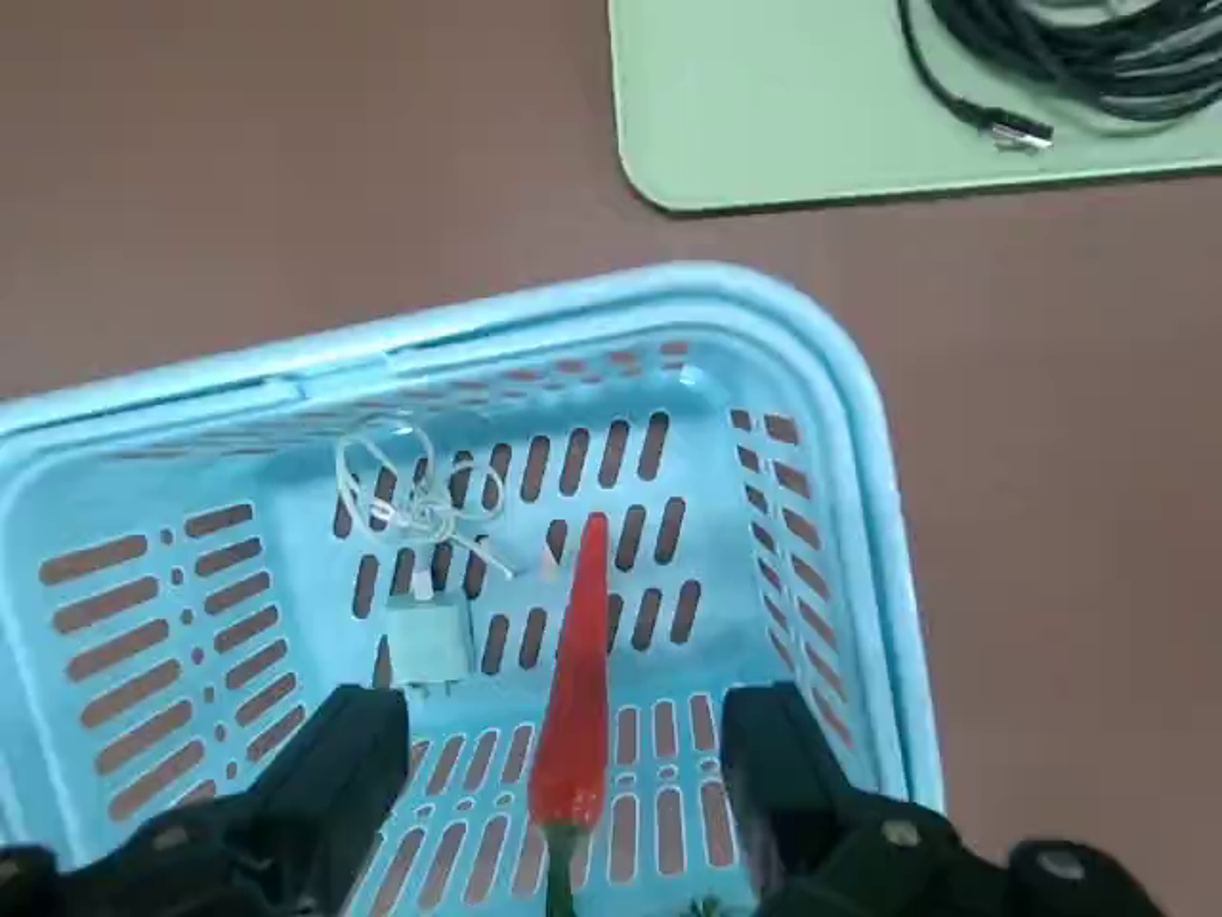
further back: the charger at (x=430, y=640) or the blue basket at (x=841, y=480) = the charger
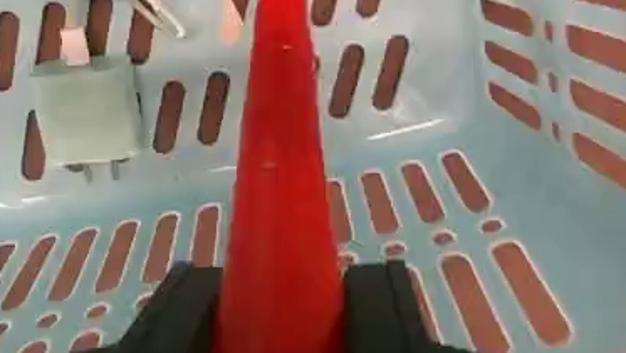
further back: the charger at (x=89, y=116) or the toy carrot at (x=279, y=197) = the charger
